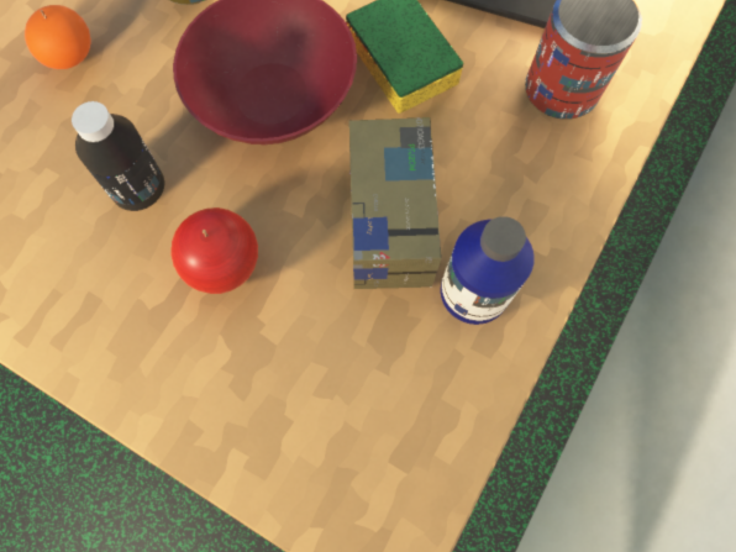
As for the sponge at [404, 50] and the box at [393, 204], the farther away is the sponge.
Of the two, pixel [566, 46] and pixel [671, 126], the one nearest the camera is pixel [566, 46].
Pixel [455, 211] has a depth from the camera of 0.640 m.
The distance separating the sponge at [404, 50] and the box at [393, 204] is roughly 0.191 m.
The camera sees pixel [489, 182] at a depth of 0.651 m.
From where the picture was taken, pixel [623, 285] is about 1.302 m away.
